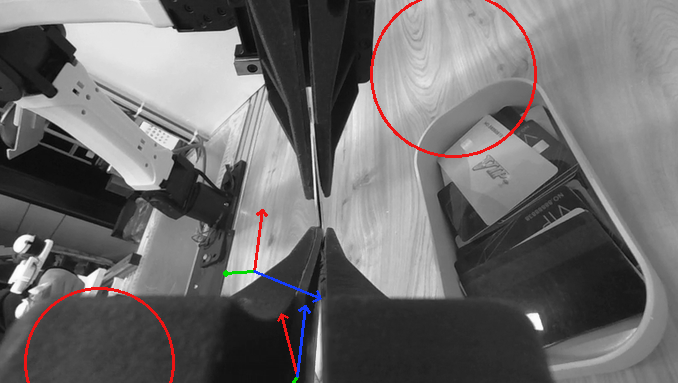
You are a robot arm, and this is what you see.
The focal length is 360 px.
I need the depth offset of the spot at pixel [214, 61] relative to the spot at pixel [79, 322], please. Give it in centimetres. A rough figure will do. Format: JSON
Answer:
{"value_cm": 72}
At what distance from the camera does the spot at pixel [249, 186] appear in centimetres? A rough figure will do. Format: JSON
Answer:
{"value_cm": 62}
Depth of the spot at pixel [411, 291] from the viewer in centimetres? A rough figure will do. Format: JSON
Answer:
{"value_cm": 29}
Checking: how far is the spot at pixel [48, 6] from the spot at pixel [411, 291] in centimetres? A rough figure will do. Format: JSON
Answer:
{"value_cm": 36}
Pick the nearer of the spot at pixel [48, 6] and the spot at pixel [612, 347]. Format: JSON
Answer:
{"value": "spot at pixel [612, 347]"}
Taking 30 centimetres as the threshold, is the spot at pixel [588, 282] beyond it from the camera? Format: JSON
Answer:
{"value": false}
